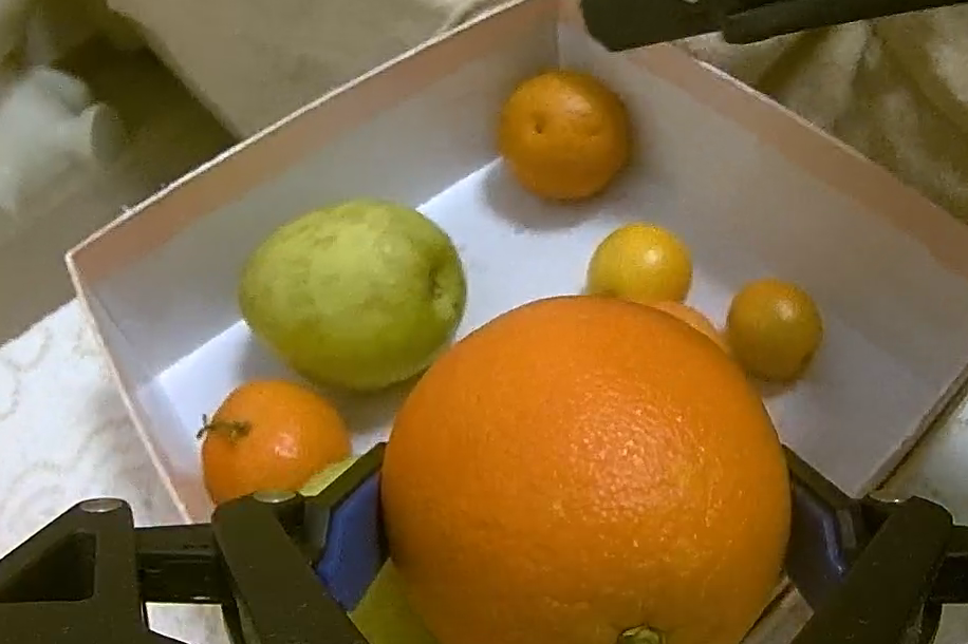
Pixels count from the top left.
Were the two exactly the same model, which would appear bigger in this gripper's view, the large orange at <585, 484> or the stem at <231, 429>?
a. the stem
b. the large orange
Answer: b
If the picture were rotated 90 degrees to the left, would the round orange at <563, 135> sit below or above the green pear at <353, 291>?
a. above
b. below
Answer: a
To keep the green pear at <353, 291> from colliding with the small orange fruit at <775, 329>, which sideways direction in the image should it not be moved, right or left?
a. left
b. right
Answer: b
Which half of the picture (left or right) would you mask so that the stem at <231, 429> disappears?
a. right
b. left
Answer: b
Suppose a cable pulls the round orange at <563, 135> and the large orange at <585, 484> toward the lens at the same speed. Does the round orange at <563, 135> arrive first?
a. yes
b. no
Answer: b
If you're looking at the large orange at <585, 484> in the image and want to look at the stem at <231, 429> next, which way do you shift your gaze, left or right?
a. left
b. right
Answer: a
